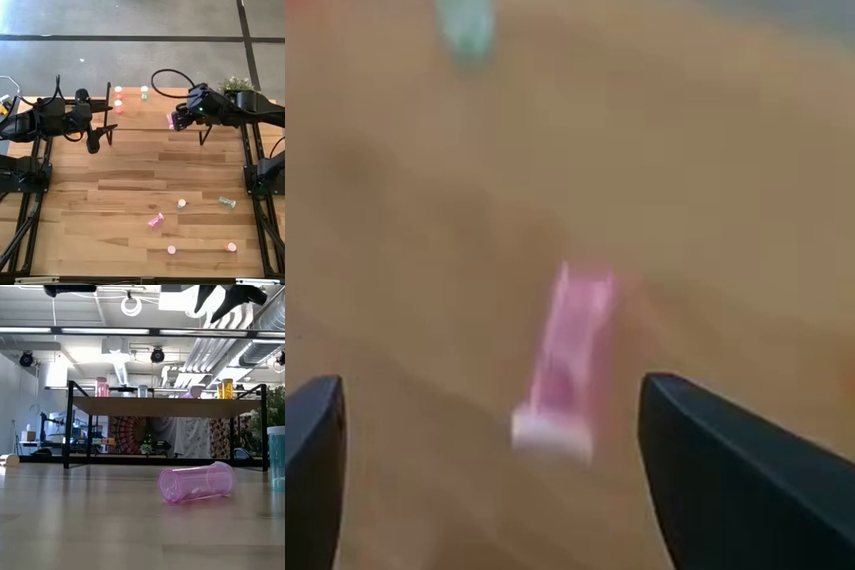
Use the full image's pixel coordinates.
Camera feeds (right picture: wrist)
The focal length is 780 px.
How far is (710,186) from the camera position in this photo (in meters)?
0.309

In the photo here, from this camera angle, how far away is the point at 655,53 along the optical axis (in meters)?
0.334

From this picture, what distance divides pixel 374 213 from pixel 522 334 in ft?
0.265

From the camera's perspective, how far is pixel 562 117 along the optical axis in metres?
0.324

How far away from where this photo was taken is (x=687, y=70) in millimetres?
330

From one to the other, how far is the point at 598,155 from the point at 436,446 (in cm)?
19.5

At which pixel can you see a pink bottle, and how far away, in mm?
(560, 354), 276 mm

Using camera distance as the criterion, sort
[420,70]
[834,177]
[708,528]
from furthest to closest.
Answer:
[420,70] > [834,177] > [708,528]

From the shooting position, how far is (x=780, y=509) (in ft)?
0.252

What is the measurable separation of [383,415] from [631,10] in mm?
249

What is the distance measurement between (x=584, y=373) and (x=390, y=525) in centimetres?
19.3

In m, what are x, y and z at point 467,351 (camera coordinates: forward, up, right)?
(0.286, -0.025, -0.039)

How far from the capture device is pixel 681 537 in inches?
3.81

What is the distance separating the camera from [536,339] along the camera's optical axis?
28.7 cm

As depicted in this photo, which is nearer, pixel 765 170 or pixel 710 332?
pixel 710 332

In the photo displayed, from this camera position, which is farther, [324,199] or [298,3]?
[298,3]

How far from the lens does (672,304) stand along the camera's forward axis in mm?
292

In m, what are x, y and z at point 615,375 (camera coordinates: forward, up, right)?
(0.282, -0.032, 0.015)
